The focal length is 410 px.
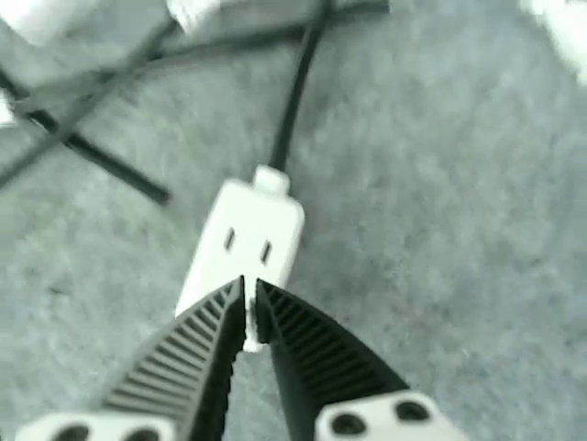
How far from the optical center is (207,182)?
0.485 feet

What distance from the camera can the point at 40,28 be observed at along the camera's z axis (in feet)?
0.434

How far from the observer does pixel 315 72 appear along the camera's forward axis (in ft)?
0.472

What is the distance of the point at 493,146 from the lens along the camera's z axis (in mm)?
148

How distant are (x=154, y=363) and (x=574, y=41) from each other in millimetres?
165

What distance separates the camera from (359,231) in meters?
0.151

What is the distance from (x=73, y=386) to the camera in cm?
15.5

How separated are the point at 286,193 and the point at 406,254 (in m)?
0.050

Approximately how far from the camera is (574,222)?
151mm

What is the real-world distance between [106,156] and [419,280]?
0.120 m

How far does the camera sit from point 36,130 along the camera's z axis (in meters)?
0.145

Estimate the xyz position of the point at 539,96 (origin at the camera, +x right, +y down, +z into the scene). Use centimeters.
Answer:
(8.7, -4.3, 14.6)

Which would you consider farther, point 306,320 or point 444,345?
point 444,345

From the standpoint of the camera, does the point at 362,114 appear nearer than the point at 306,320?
No

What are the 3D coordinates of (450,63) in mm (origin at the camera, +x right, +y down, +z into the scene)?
(55, -54, 144)

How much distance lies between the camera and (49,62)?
0.466ft

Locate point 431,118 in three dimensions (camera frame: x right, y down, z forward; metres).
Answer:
(0.049, -0.036, 0.146)

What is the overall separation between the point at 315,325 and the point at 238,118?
7.9cm

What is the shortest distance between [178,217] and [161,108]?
0.125 feet

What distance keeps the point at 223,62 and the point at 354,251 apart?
0.081 metres
